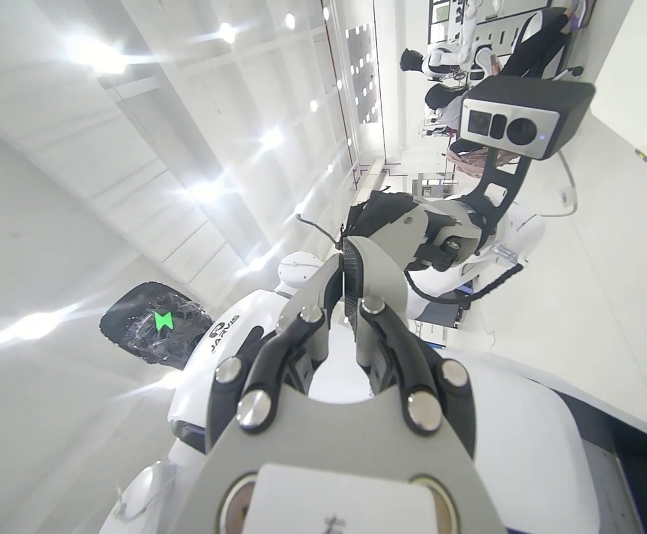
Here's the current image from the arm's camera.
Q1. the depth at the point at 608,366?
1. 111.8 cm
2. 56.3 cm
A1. 1.

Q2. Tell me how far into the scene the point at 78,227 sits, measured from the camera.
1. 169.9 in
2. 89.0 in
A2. 2.

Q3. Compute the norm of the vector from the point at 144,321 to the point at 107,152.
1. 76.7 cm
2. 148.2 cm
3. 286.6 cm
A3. 3.

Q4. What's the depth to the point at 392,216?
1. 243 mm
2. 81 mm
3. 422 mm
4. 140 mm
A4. 4.

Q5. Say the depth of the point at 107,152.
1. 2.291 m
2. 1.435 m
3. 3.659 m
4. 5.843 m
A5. 1.

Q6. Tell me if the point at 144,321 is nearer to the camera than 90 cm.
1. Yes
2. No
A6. 1.

